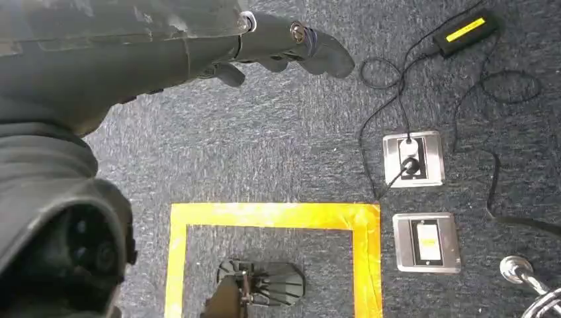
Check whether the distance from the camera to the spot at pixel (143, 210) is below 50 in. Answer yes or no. yes
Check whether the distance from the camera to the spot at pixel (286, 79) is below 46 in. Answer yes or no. yes
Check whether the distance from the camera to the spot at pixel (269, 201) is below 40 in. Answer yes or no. yes
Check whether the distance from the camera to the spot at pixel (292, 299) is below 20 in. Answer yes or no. no
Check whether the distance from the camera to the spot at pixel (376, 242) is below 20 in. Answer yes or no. no
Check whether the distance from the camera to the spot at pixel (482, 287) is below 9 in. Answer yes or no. no
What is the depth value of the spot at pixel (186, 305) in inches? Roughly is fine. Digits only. 30
